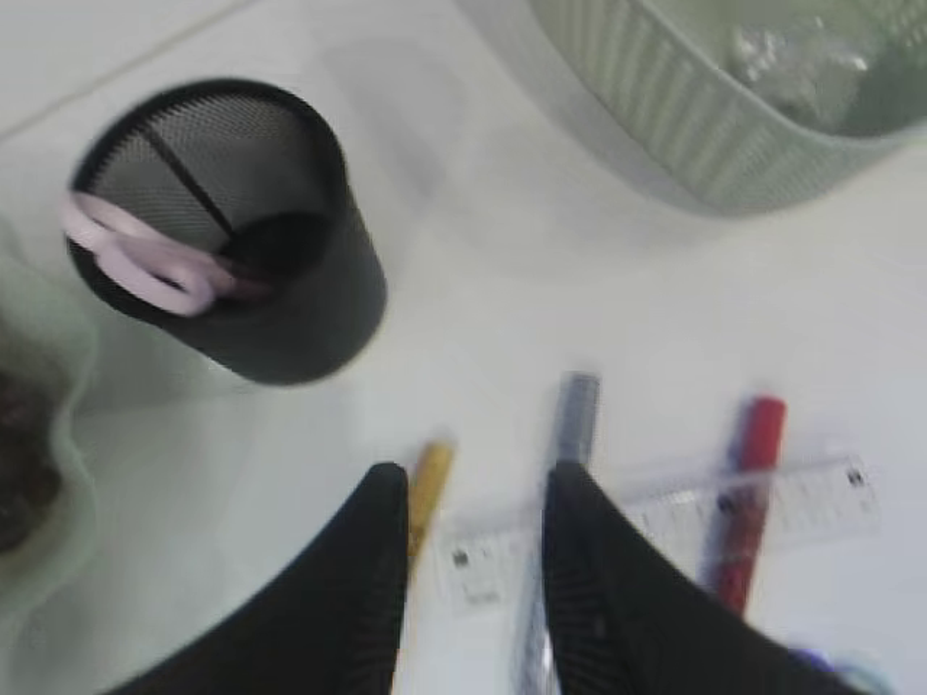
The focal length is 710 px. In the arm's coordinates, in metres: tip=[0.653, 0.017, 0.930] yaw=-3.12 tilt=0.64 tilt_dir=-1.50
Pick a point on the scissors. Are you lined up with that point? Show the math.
Scissors: pixel (168, 274)
Going straight down, the gripper lands at: (485, 515)
Offset right in the picture: about -0.088 m
Offset up in the picture: about 0.064 m
Picture right, in the arm's axes = (cos(yaw), sin(yaw)) = (cos(-3.12), sin(-3.12)) = (-1.000, -0.022)
Picture up, in the arm's axes = (-sin(yaw), cos(yaw)) = (0.022, -1.000)
Move = offset right * picture right + offset up * picture up = -0.088 * (-1.000, -0.022) + 0.064 * (0.022, -1.000) = (0.089, -0.062) m
New position = tip + move = (0.653, 0.017) + (0.089, -0.062) = (0.742, -0.045) m
Length of the move = sqrt(0.089^2 + (-0.062)^2) = 0.108 m
Lined up (within 0.02 m)? 0.108 >= 0.02, so no
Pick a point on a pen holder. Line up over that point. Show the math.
Pen holder: pixel (229, 165)
Going straight down, the gripper lands at: (485, 515)
Offset right in the picture: about -0.089 m
Offset up in the picture: about 0.119 m
Picture right, in the arm's axes = (cos(yaw), sin(yaw)) = (cos(-3.12), sin(-3.12)) = (-1.000, -0.022)
Picture up, in the arm's axes = (-sin(yaw), cos(yaw)) = (0.022, -1.000)
Move = offset right * picture right + offset up * picture up = -0.089 * (-1.000, -0.022) + 0.119 * (0.022, -1.000) = (0.092, -0.117) m
New position = tip + move = (0.653, 0.017) + (0.092, -0.117) = (0.745, -0.100) m
Length of the move = sqrt(0.092^2 + (-0.117)^2) = 0.149 m
Lined up to begin with (within 0.02 m)? 0.149 >= 0.02, so no
